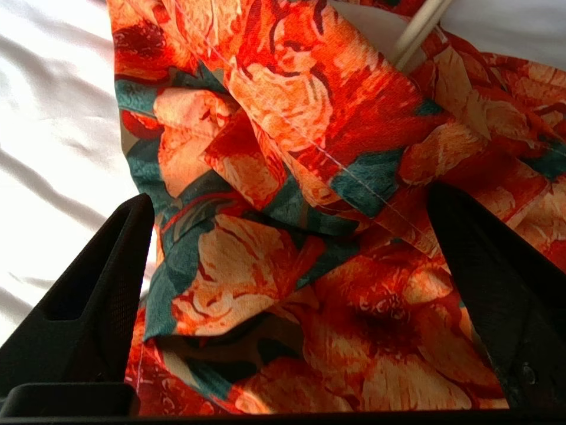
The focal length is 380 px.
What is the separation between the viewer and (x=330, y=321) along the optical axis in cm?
17.8

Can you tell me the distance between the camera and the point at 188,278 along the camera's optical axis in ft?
0.43

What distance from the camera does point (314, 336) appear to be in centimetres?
16.9

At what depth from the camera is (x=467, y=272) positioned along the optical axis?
0.11m

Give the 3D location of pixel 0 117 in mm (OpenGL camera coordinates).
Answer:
(-173, 58, -222)

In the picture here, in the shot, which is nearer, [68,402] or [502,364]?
[68,402]

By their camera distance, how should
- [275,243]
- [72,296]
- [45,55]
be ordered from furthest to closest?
[45,55], [275,243], [72,296]

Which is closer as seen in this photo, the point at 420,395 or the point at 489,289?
the point at 489,289

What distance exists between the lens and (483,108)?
0.20 metres

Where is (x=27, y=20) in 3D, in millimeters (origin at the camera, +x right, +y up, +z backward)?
(-171, 128, -244)

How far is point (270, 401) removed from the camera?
0.14 metres

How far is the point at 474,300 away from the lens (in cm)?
11.1

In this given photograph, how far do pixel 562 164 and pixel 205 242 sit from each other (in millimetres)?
180

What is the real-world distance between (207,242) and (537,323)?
9.6 cm

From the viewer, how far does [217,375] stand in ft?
0.45

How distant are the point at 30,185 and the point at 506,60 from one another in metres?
0.29

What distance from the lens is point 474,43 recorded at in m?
0.26

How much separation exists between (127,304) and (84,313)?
0.070ft

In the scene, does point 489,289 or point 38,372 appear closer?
point 38,372

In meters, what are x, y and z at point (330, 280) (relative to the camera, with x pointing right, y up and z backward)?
(0.023, -0.034, -0.191)

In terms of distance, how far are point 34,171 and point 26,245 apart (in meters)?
0.04

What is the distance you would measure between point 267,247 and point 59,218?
0.14m

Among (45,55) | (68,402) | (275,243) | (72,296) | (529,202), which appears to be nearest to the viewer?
(68,402)
